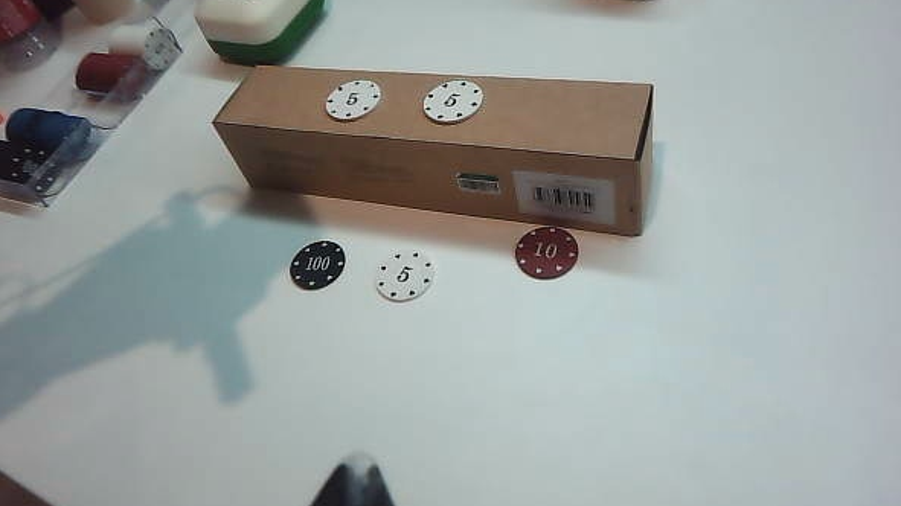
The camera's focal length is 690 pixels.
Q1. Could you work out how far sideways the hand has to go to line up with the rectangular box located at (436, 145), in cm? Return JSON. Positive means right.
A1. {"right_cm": 1.1}

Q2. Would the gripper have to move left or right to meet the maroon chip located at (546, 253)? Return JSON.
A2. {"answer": "right"}

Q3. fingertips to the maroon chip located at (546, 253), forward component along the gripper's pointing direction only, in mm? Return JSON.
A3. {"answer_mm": 287}

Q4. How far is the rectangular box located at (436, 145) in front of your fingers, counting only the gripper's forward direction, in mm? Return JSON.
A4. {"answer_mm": 316}

